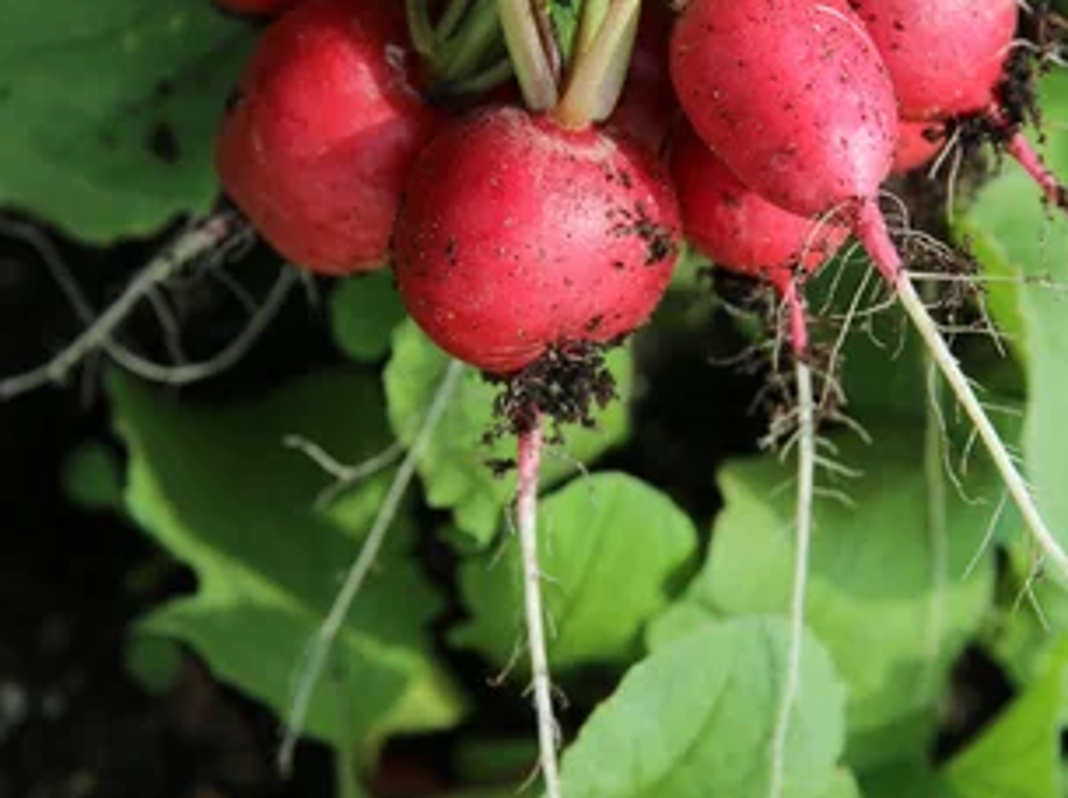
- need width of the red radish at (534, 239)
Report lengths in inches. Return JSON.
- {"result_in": 1.2}
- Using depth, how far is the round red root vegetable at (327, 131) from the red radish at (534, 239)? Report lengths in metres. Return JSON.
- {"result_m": 0.033}
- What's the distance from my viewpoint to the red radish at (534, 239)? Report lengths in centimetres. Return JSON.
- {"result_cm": 30.5}
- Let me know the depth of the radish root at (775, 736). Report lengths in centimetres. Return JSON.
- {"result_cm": 34.0}
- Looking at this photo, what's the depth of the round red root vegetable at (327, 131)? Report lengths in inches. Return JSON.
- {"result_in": 12.7}
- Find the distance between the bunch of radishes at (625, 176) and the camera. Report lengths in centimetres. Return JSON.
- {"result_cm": 31.1}
